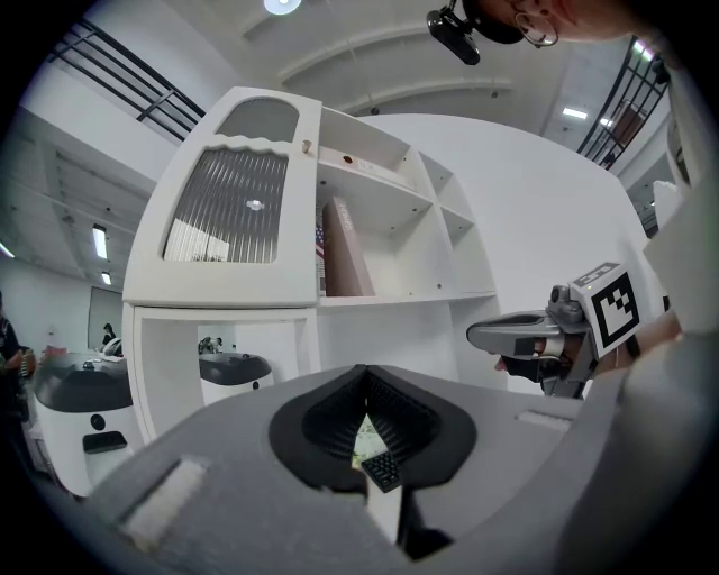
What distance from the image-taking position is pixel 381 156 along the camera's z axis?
2.015 feet

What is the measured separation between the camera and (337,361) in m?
0.609

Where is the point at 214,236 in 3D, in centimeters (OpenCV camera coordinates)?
(-21.9, -7.3, 20.2)

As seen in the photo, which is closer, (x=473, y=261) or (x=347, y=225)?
(x=347, y=225)

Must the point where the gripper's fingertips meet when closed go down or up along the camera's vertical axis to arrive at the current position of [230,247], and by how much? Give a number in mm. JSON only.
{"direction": "up", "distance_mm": 109}

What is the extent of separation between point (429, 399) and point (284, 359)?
121.4 cm

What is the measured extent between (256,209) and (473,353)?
2.945 feet

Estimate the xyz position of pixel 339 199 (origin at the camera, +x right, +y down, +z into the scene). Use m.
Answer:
(-0.054, -0.220, 0.404)

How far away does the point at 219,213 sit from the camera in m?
0.211

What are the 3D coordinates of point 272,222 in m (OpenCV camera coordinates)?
(-0.142, -0.100, 0.246)

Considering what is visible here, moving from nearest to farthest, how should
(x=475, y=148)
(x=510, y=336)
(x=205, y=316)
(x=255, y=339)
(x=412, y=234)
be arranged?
1. (x=510, y=336)
2. (x=205, y=316)
3. (x=412, y=234)
4. (x=475, y=148)
5. (x=255, y=339)

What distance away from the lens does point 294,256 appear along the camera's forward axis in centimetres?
24.6

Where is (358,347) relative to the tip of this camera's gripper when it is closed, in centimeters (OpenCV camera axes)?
(-1.6, 19.7, 54.3)

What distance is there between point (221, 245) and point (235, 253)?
0.026 metres

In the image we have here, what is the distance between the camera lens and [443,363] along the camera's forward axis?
77.9 centimetres

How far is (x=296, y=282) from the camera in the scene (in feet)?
0.779

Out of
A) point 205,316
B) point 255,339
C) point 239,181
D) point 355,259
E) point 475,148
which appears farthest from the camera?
point 255,339

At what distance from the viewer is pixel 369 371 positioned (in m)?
0.099

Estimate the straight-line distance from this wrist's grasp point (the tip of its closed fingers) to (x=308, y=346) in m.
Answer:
0.165

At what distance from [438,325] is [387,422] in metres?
0.851

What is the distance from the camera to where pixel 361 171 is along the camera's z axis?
1.262 feet

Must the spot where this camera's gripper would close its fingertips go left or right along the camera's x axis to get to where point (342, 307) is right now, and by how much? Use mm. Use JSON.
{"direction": "left", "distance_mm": 41}

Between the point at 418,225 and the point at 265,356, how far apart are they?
49.39 inches

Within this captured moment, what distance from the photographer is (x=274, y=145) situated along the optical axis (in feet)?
0.887

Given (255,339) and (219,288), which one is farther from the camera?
(255,339)

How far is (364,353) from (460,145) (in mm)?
1342

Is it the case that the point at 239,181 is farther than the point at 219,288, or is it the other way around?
the point at 239,181
